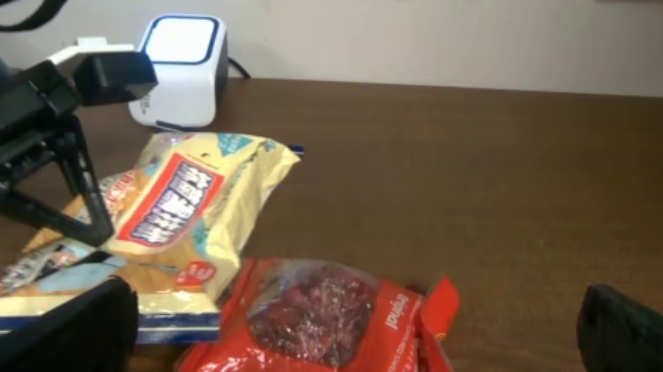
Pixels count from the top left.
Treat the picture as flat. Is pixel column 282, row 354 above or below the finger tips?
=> Pixel column 282, row 354 appears below the finger tips in the picture.
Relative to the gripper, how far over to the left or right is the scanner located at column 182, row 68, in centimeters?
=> 18.1 cm to the left to line up with the scanner located at column 182, row 68.
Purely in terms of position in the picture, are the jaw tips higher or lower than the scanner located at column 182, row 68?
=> The jaw tips are lower in the picture.
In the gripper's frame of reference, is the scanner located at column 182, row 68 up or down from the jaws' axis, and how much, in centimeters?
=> For the arm to point straight at the scanner located at column 182, row 68, its up/down shift in the tool frame is 6.3 cm down.
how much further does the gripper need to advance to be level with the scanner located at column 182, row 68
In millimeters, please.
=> I'd say 388 mm.
